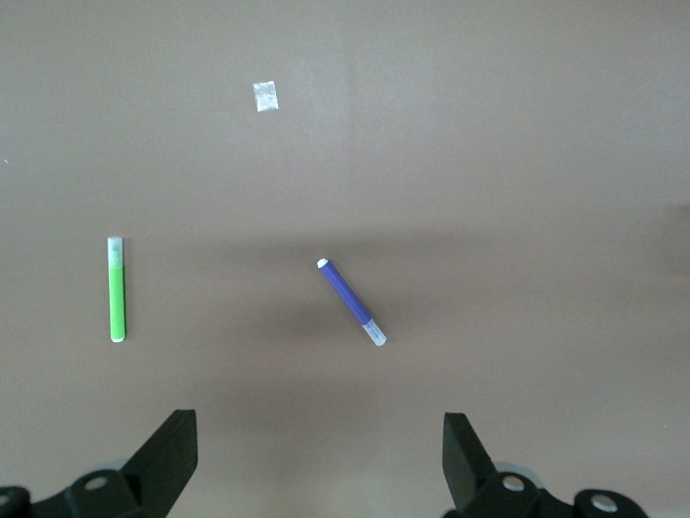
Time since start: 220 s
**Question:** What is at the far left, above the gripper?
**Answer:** A green marker

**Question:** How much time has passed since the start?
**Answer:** 220 s

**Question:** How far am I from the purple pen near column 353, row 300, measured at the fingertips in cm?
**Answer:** 34.9

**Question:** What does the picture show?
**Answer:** Two markers, one green and one bluish-purple, lie on a plain greyish-brown surface with a small shiny square above them and black gripper fingers at the bottom edge.

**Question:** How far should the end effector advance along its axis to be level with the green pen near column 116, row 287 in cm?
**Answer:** 34.4

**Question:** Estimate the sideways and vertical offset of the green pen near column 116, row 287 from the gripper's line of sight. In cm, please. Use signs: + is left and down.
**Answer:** (27.3, -0.3)

